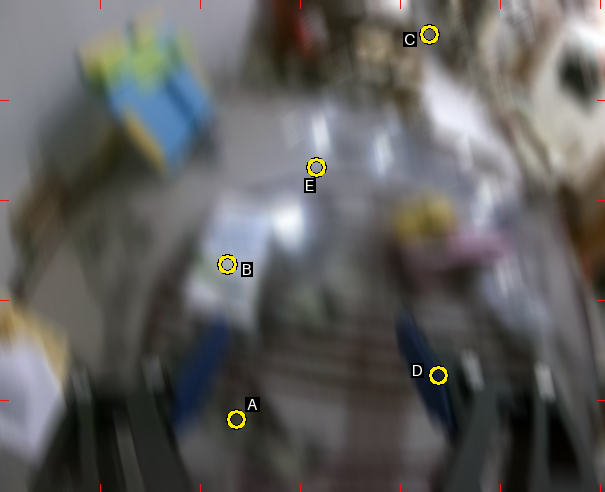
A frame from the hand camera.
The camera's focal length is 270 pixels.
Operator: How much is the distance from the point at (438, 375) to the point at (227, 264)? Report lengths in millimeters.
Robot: about 179 mm
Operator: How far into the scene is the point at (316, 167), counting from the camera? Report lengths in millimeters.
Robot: about 356 mm
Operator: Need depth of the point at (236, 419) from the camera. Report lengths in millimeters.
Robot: about 182 mm
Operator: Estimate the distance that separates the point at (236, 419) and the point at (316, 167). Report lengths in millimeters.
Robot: about 308 mm
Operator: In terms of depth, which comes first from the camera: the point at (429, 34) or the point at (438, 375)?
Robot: the point at (438, 375)
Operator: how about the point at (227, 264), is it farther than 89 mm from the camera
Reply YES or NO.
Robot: YES
